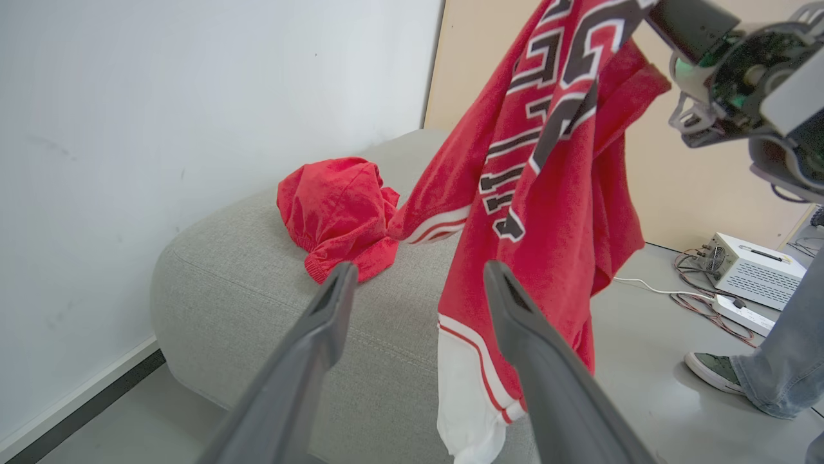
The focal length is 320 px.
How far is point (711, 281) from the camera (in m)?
1.23
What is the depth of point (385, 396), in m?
0.33
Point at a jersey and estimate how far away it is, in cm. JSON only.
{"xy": [547, 194], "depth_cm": 17.4}
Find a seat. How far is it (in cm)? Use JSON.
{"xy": [257, 290], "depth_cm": 36.8}
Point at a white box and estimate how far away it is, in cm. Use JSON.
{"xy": [753, 270], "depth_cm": 108.2}
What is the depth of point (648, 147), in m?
1.28
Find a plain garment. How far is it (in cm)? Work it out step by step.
Pixel: (338, 212)
Edge pixels: (318, 161), (374, 276)
Size in the image = √((374 − 318)² + (276 − 161)²) = 128 px
Actual size ≈ 15.2 cm
Distance = focal length × actual size / size in the image = 320 × 15.2 / 128 = 38.0 cm
